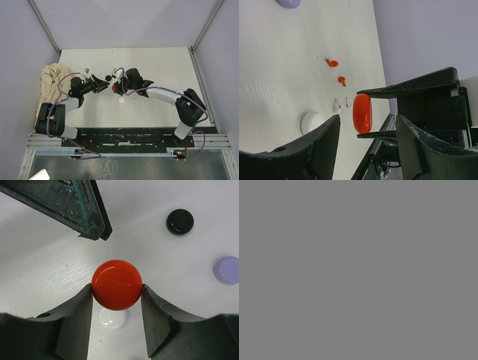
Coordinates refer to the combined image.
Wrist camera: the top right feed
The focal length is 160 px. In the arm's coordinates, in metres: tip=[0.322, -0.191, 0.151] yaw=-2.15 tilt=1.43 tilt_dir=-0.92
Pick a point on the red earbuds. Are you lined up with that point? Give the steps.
Red earbuds: at (332, 62)
Going straight down, the gripper lands at: (265, 125)
Gap right in the picture ≈ 0.118 m
Gap up in the picture ≈ 0.154 m
Picture right, in the arm's axes = (cos(yaw), sin(yaw)) = (cos(-2.15), sin(-2.15)) = (-0.547, -0.837)
Picture up, in the arm's axes = (-sin(yaw), cos(yaw)) = (0.837, -0.547)
Move = gap right * picture right + gap up * picture up = 0.118 * (-0.547, -0.837) + 0.154 * (0.837, -0.547) = (0.064, -0.183) m
New position = tip + move = (0.322, -0.191) + (0.064, -0.183) = (0.386, -0.374) m
Distance to move = sqrt(0.064^2 + (-0.183)^2) = 0.194 m
Lined up (within 0.02 m)? 0.194 >= 0.02, so no
